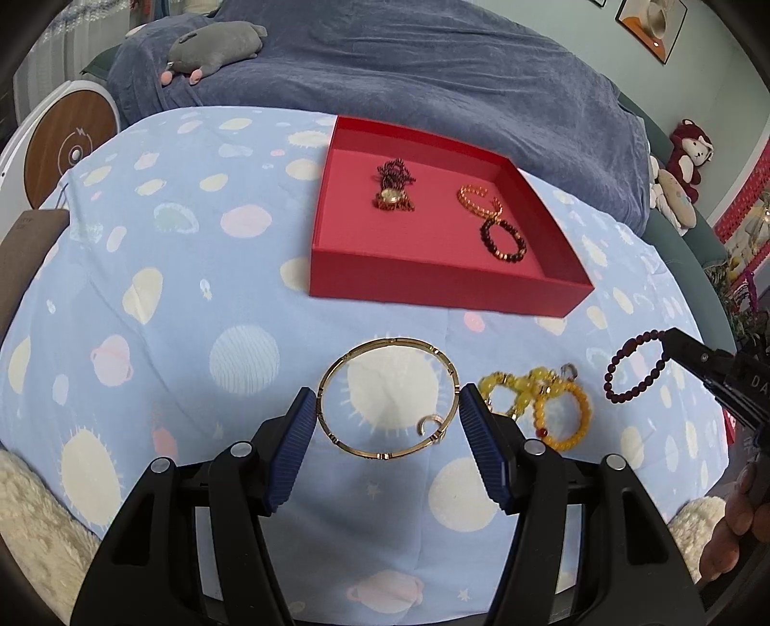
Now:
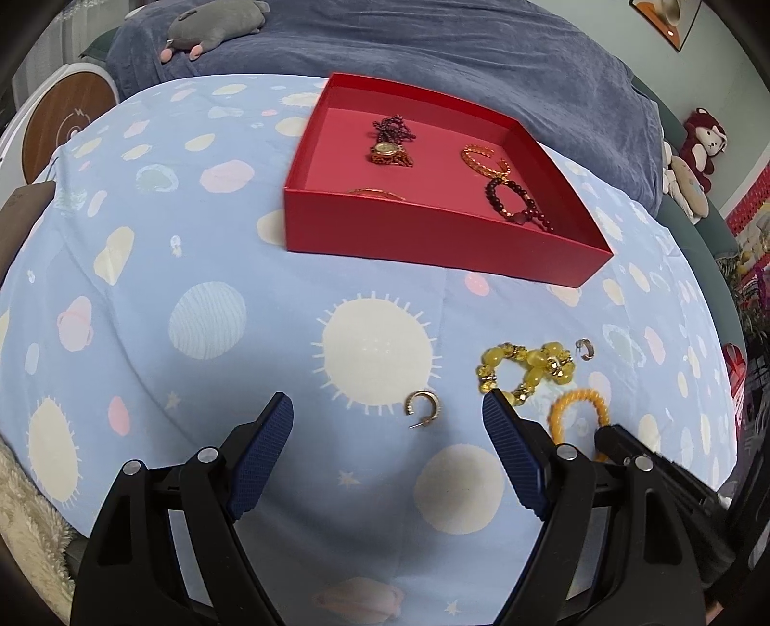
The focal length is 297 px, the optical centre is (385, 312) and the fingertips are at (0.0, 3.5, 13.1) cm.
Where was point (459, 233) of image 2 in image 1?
[459, 282]
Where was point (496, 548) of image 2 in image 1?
[497, 542]
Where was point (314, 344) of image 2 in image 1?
[341, 380]
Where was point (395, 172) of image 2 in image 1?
[399, 218]
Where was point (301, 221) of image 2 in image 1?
[324, 273]
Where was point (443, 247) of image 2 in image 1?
[445, 292]
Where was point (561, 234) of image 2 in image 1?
[547, 273]
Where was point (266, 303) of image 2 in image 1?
[295, 345]
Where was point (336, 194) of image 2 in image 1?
[357, 254]
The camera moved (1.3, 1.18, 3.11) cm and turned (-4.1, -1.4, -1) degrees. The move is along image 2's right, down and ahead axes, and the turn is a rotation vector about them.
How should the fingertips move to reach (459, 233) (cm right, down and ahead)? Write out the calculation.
Same point in image 1: (459, 282)
Lens distortion: too large to triangulate
Depth by eye ≈ 16.6 cm
Right of the camera ≈ 4.3 cm
Down from the camera ≈ -4.7 cm
Offset = (right, down, depth) - fingertips = (4.3, -4.7, 16.6) - (0.0, 3.5, 13.1) = (4.3, -8.2, 3.5) cm
Between the fingers? no
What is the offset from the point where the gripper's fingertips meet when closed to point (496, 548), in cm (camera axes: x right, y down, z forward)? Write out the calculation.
Same point in image 1: (497, 542)
Lens distortion: too large to triangulate
Depth by eye ≈ 11.2 cm
Right of the camera ≈ 5.9 cm
Down from the camera ≈ 12.5 cm
Offset = (right, down, depth) - fingertips = (5.9, 12.5, 11.2) - (0.0, 3.5, 13.1) = (5.9, 9.0, -1.9) cm
Between the fingers? no
